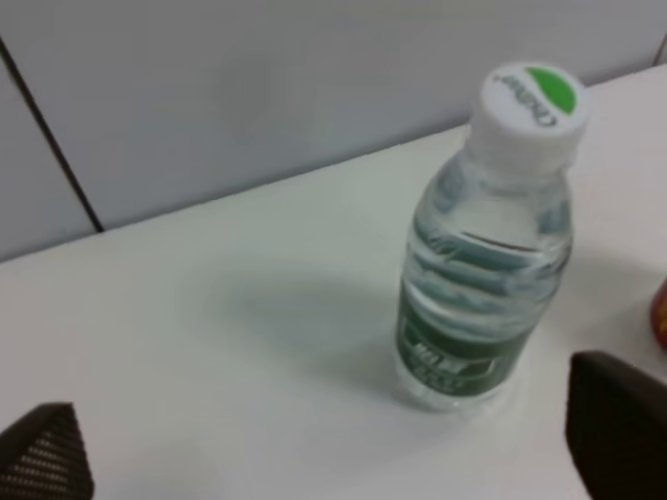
Of the spot at pixel (107, 241) and the spot at pixel (388, 447), which is a longer way from the camera?
the spot at pixel (107, 241)
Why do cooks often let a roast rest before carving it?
Resting helps the meat keep more of its juices when it is cut.
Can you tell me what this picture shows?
A small clear plastic bottle with a white cap and a green label stands on a white surface, with dark gripper fingertips at the lower corners and part of a red object at the right edge.
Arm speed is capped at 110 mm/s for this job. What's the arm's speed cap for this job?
110 mm/s
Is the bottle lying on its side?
No, it is standing upright.
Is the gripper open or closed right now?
It's open.
How far does the camera sit from the bottle near (485, 261)? (in centimetres)
20.0 cm
